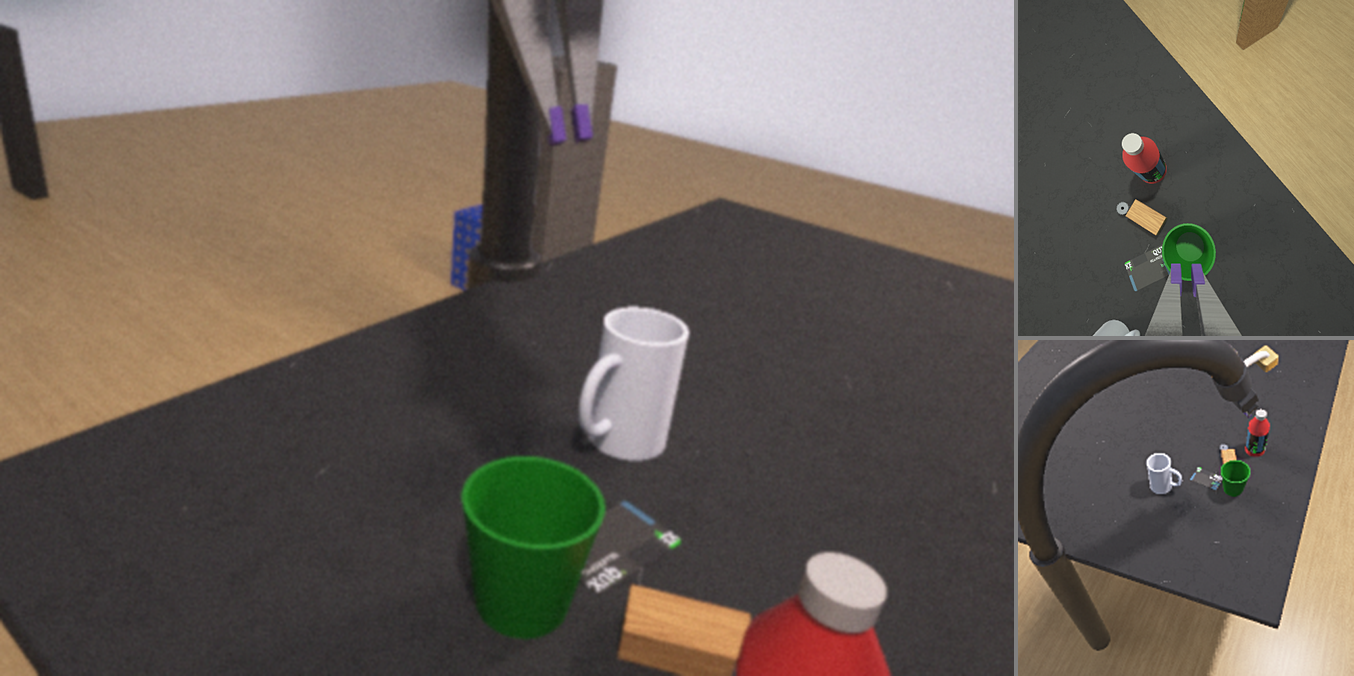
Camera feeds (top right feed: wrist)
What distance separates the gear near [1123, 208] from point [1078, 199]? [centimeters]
10.5
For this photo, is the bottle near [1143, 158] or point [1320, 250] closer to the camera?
bottle near [1143, 158]
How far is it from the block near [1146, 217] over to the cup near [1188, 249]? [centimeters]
9.9
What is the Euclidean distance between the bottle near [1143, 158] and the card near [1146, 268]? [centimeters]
21.9
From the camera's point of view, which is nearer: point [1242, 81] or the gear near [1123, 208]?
gear near [1123, 208]
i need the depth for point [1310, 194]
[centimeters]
114.3
